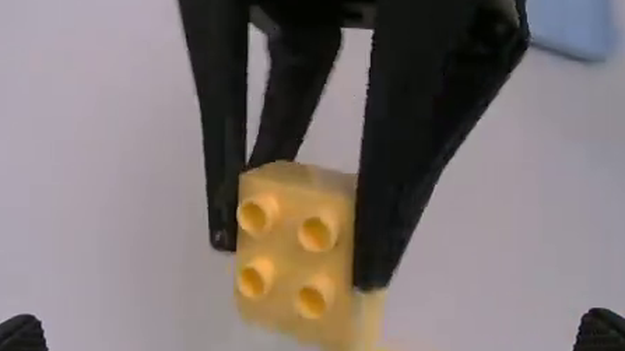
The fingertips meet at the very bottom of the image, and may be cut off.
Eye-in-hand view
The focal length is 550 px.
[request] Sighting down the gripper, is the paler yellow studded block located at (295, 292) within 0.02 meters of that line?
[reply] Yes.
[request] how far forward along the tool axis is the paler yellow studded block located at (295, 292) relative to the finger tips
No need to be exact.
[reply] Around 2 centimeters to go.
